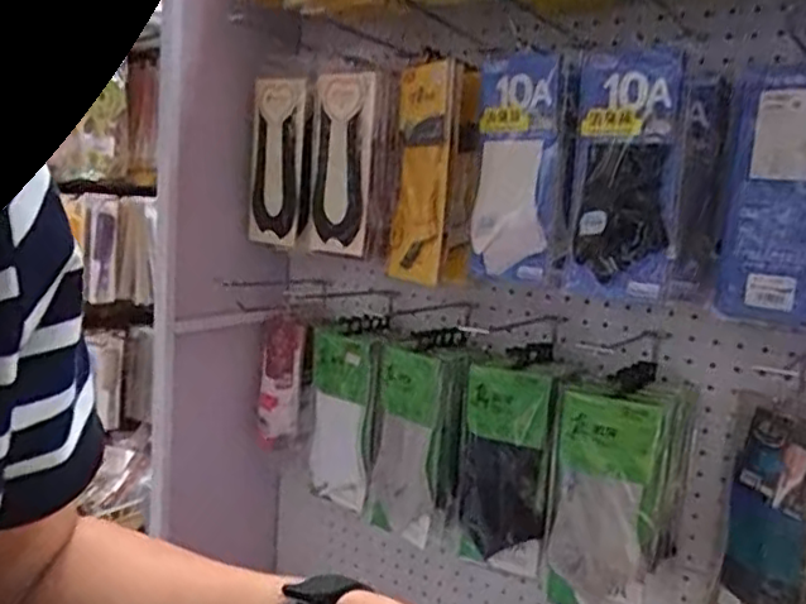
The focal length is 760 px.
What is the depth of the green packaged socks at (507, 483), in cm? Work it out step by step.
Edges: (513, 369), (495, 567)
Real size ≈ 23.1 cm
Size in the image = √((513 - 495)² + (567 - 369)²) = 199 px
Distance = focal length × real size / size in the image = 760 × 23.1 / 199 = 88.2 cm
